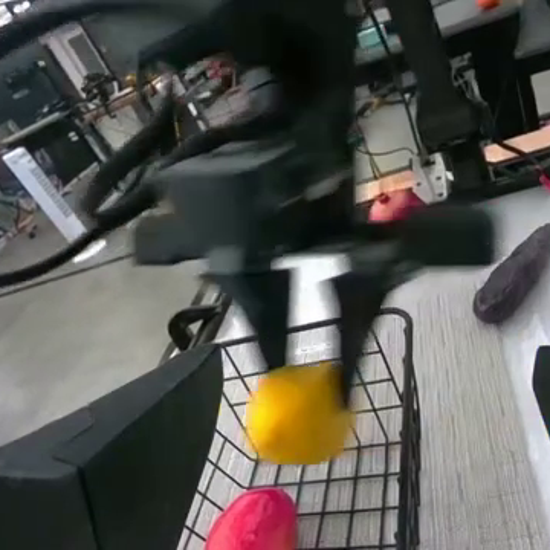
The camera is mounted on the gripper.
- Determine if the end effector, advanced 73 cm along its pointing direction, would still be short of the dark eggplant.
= no
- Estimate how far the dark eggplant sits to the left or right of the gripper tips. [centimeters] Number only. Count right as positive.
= +15.8
